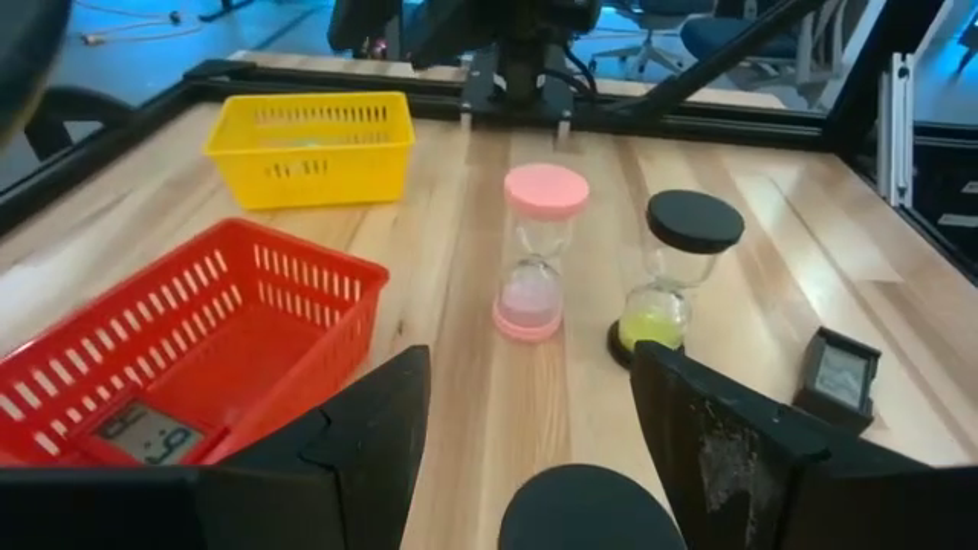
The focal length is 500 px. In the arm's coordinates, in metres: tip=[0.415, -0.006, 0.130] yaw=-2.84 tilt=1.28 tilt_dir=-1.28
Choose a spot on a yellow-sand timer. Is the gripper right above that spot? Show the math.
Yellow-sand timer: at (671, 275)
Where the gripper would land: (522, 470)
Offset right in the picture ≈ 0.084 m
Offset up in the picture ≈ 0.129 m
Picture right, in the arm's axes = (cos(yaw), sin(yaw)) = (cos(-2.84), sin(-2.84)) = (-0.955, -0.297)
Picture up, in the arm's axes = (-sin(yaw), cos(yaw)) = (0.297, -0.955)
Move = offset right × picture right + offset up × picture up = 0.084 × (-0.955, -0.297) + 0.129 × (0.297, -0.955) = (-0.042, -0.148) m
New position = tip + move = (0.415, -0.006) + (-0.042, -0.148) = (0.373, -0.154) m
Length of the move = √((-0.042)² + (-0.148)²) = 0.154 m
Lined up (within 0.02 m)? 0.154 ≥ 0.02, so no
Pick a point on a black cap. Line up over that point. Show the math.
Black cap: at (589, 512)
Where the gripper would land: (522, 470)
Offset right in the picture ≈ 0.016 m
Offset up in the picture ≈ -0.011 m
Picture right, in the arm's axes = (cos(yaw), sin(yaw)) = (cos(-2.84), sin(-2.84)) = (-0.955, -0.297)
Picture up, in the arm's axes = (-sin(yaw), cos(yaw)) = (0.297, -0.955)
Move = offset right × picture right + offset up × picture up = 0.016 × (-0.955, -0.297) + (-0.011) × (0.297, -0.955) = (-0.019, 0.006) m
New position = tip + move = (0.415, -0.006) + (-0.019, 0.006) = (0.396, 0.000) m
Length of the move = √((-0.019)² + 0.006²) = 0.01992 m
Lined up before moving (within 0.02 m)? 0.01992 < 0.02, so yes
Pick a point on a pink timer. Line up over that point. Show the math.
Pink timer: at (538, 251)
Where the gripper would land: (522, 470)
Offset right in the picture ≈ 0.017 m
Offset up in the picture ≈ 0.153 m
Picture right, in the arm's axes = (cos(yaw), sin(yaw)) = (cos(-2.84), sin(-2.84)) = (-0.955, -0.297)
Picture up, in the arm's axes = (-sin(yaw), cos(yaw)) = (0.297, -0.955)
Move = offset right × picture right + offset up × picture up = 0.017 × (-0.955, -0.297) + 0.153 × (0.297, -0.955) = (0.029, -0.151) m
New position = tip + move = (0.415, -0.006) + (0.029, -0.151) = (0.444, -0.157) m
Length of the move = √(0.029² + (-0.151)²) = 0.154 m
Lined up before moving (within 0.02 m)? 0.154 ≥ 0.02, so no
